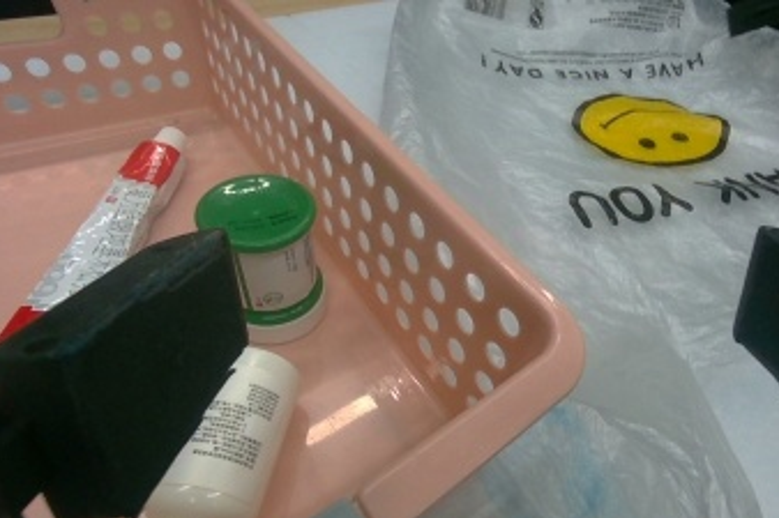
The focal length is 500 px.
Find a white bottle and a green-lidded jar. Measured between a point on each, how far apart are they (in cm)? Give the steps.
White bottle: at (206, 500), depth ≈ 13.4 cm
Green-lidded jar: at (259, 206), depth ≈ 17.5 cm
Gap in the image plane ≈ 8.5 cm
Depth gap = 17.5 - 13.4 = 4.1 cm
Straight-line distance = √(gap in the image plane² + depth gap²) = √(8.5² + 4.1²) = 9.4 cm
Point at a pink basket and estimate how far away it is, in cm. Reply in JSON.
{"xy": [439, 357], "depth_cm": 17.9}
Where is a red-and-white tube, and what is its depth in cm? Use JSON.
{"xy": [111, 235], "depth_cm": 20.5}
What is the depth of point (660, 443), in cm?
19.8
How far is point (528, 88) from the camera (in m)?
0.367
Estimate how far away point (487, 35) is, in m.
0.410
